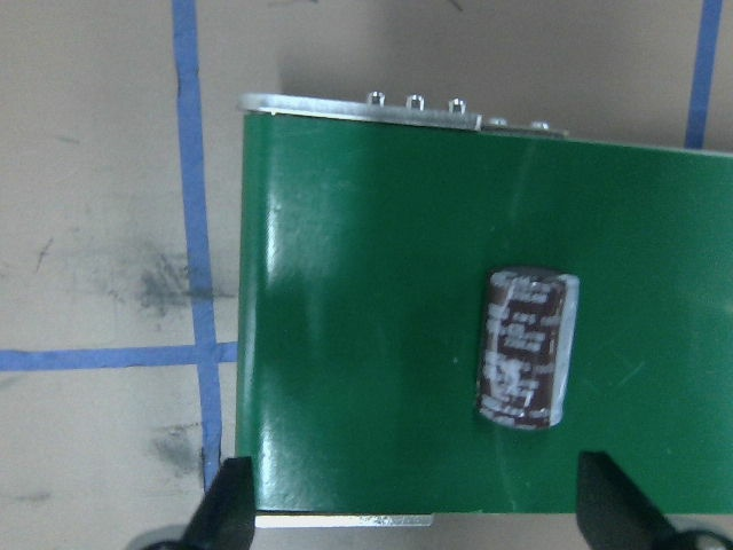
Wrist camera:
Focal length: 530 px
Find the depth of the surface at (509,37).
Somewhere near 24.6 cm.

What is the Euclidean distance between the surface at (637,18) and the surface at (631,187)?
Roughly 10.7 cm in a straight line.

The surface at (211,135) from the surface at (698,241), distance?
roughly 20.9 cm

